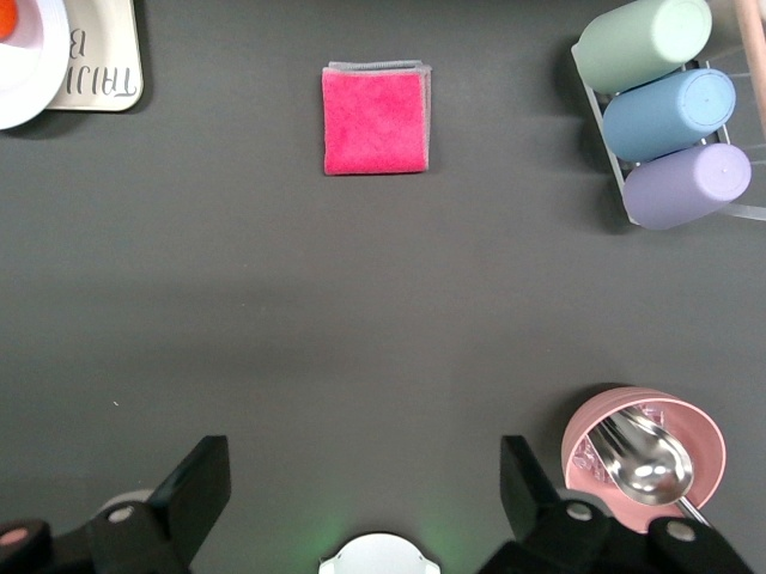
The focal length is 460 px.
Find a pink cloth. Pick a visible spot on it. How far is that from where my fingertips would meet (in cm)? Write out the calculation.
Where the fingertips would meet: at (356, 457), depth ≈ 16.4 cm
Pink cloth: at (376, 102), depth ≈ 51.5 cm
Ahead = object depth - fingertip depth = 51.5 - 16.4 = 35.1 cm
Right of the fingertips ≈ -0.1 cm
Down from the fingertips ≈ -26.8 cm
Total distance = √(ahead² + right² + down²) = √(35.1² + (-0.1)² + (-26.8)²) = 44.2 cm
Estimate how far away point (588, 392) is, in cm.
63.3
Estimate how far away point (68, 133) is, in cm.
54.4
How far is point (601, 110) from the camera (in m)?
0.53
